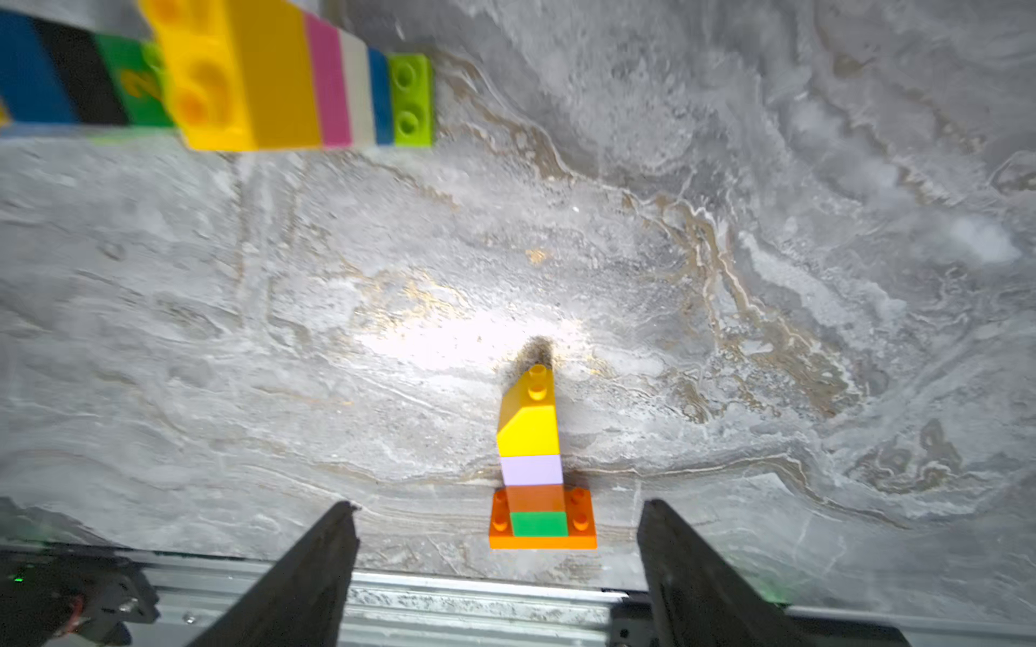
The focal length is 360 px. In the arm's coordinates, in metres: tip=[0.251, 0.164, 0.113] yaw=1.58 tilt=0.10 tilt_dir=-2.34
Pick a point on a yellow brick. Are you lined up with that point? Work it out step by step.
Yellow brick: pixel (235, 50)
Spot straight below the gripper: (519, 332)
Offset right in the image ~ -0.057 m
Offset up in the image ~ 0.102 m
Image right, in the arm's axes = (cos(yaw), sin(yaw)) = (cos(1.58), sin(1.58)) = (-0.009, 1.000)
Image up, in the arm's axes = (-sin(yaw), cos(yaw)) = (-1.000, -0.009)
Move = offset right * image right + offset up * image up = -0.057 * (-0.009, 1.000) + 0.102 * (-1.000, -0.009) = (-0.101, -0.058) m
Target = tip + move = (0.251, 0.164) + (-0.101, -0.058) = (0.150, 0.106) m
Length of the move = sqrt((-0.101)**2 + (-0.058)**2) = 0.116 m
Lined up (within 0.02 m)? 0.116 >= 0.02, so no
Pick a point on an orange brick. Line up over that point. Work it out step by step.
Orange brick: pixel (580, 540)
Spot straight below the gripper: (519, 332)
Offset right in the image ~ 0.040 m
Offset up in the image ~ -0.109 m
Image right, in the arm's axes = (cos(yaw), sin(yaw)) = (cos(1.58), sin(1.58)) = (-0.009, 1.000)
Image up, in the arm's axes = (-sin(yaw), cos(yaw)) = (-1.000, -0.009)
Move = offset right * image right + offset up * image up = 0.040 * (-0.009, 1.000) + (-0.109) * (-1.000, -0.009) = (0.109, 0.041) m
Target = tip + move = (0.251, 0.164) + (0.109, 0.041) = (0.360, 0.205) m
Length of the move = sqrt(0.109**2 + 0.041**2) = 0.116 m
Already lined up (within 0.02 m)? 0.116 >= 0.02, so no
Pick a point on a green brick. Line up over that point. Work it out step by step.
Green brick: pixel (534, 524)
Spot straight below the gripper: (519, 332)
Offset right in the image ~ 0.012 m
Offset up in the image ~ -0.100 m
Image right, in the arm's axes = (cos(yaw), sin(yaw)) = (cos(1.58), sin(1.58)) = (-0.009, 1.000)
Image up, in the arm's axes = (-sin(yaw), cos(yaw)) = (-1.000, -0.009)
Move = offset right * image right + offset up * image up = 0.012 * (-0.009, 1.000) + (-0.100) * (-1.000, -0.009) = (0.100, 0.013) m
Target = tip + move = (0.251, 0.164) + (0.100, 0.013) = (0.351, 0.177) m
Length of the move = sqrt(0.100**2 + 0.013**2) = 0.101 m
Already lined up (within 0.02 m)? 0.101 >= 0.02, so no
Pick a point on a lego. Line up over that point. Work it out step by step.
Lego: pixel (526, 429)
Spot straight below the gripper: (519, 332)
Offset right in the image ~ 0.006 m
Offset up in the image ~ -0.036 m
Image right, in the arm's axes = (cos(yaw), sin(yaw)) = (cos(1.58), sin(1.58)) = (-0.009, 1.000)
Image up, in the arm's axes = (-sin(yaw), cos(yaw)) = (-1.000, -0.009)
Move = offset right * image right + offset up * image up = 0.006 * (-0.009, 1.000) + (-0.036) * (-1.000, -0.009) = (0.036, 0.006) m
Target = tip + move = (0.251, 0.164) + (0.036, 0.006) = (0.287, 0.170) m
Length of the move = sqrt(0.036**2 + 0.006**2) = 0.036 m
Already lined up (within 0.02 m)? 0.036 >= 0.02, so no
